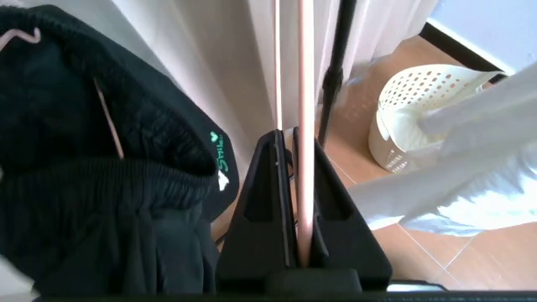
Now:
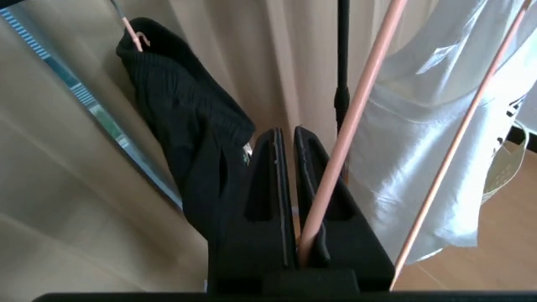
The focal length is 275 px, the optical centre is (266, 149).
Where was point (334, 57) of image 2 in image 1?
out of view
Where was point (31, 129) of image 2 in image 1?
out of view
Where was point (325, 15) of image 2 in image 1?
out of view
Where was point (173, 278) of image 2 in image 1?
hidden
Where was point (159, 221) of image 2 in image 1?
hidden
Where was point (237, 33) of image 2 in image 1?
out of view
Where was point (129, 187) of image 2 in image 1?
hidden
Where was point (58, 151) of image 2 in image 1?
out of view
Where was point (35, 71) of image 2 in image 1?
out of view
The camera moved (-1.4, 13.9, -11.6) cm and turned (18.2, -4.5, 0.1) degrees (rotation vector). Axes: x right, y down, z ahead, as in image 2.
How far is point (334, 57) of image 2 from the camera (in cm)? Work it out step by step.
Match in image 1: out of view, so can't triangulate
Depth ≈ 83.5 cm
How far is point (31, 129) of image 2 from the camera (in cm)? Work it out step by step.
Match in image 1: out of view, so can't triangulate
Depth ≈ 47.1 cm
